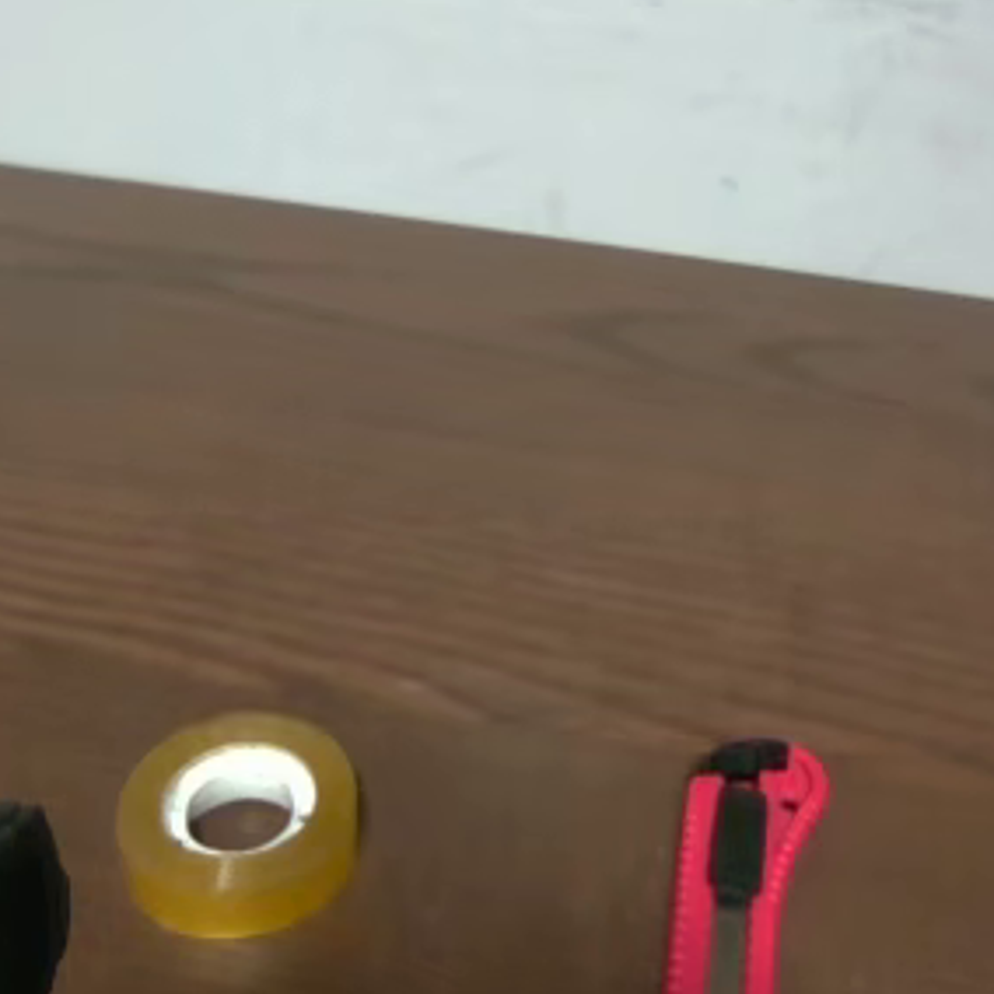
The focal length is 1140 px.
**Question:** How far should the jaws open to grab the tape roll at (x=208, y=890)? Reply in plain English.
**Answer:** 5.6cm wide.

